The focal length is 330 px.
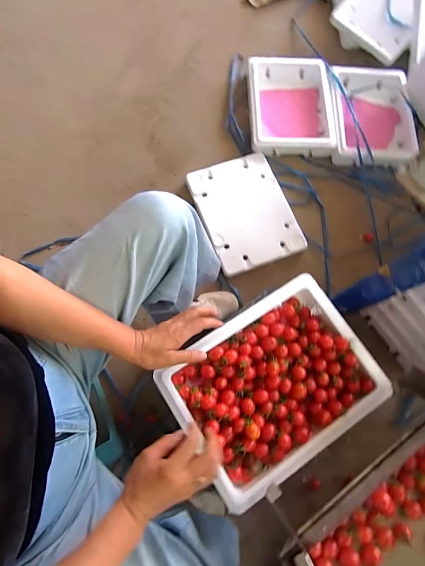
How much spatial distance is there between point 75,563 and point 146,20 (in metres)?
1.552

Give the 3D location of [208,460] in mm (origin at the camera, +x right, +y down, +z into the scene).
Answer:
(-6, 233, 429)

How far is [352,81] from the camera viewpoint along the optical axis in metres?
1.108

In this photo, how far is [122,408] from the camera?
2.785ft

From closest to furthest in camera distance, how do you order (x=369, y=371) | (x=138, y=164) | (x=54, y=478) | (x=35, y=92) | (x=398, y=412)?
(x=54, y=478) → (x=369, y=371) → (x=398, y=412) → (x=138, y=164) → (x=35, y=92)

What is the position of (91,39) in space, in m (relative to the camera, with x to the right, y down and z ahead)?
(-0.459, -0.923, 1.238)

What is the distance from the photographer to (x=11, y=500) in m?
0.258

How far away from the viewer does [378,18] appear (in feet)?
3.589

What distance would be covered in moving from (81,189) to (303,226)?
2.235ft

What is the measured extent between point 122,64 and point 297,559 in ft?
4.764

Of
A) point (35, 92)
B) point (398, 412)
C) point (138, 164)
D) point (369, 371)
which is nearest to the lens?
point (369, 371)

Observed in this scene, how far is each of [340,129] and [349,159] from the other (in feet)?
0.324

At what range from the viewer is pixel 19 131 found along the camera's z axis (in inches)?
41.91

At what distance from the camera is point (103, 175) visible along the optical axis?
1.008 metres

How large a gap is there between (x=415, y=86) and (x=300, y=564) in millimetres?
1304

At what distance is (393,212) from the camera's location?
104.5 cm

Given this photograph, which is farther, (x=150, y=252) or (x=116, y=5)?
(x=116, y=5)

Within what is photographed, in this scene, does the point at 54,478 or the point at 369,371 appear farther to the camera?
the point at 369,371

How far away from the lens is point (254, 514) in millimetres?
754

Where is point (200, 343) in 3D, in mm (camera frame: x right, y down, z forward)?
(-22, 107, 579)

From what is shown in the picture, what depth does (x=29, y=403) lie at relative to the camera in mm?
290

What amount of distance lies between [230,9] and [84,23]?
554 mm
